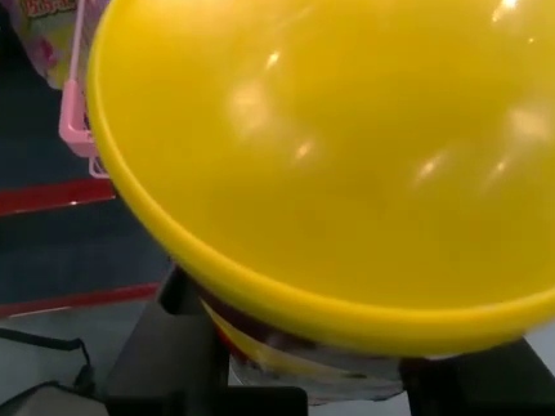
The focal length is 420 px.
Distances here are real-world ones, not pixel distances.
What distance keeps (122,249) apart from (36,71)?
0.439 m

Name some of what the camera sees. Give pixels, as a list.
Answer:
- yellow lid (377, 141)

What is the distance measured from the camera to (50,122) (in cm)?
66.1

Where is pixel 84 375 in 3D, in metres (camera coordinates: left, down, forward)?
(0.442, 0.383, 0.967)

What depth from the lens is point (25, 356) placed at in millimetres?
977

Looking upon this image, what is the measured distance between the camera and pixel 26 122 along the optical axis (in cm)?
66.5

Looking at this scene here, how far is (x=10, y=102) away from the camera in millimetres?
680

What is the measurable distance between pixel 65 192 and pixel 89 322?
50.6 cm

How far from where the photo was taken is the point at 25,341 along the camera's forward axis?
98.6cm

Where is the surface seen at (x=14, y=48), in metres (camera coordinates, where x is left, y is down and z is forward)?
(0.453, -0.275, 0.723)

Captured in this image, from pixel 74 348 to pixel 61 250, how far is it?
0.234m

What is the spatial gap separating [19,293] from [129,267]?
245mm

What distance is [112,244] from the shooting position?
98.6cm

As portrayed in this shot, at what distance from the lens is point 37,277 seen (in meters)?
0.955

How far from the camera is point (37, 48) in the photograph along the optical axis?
636 mm
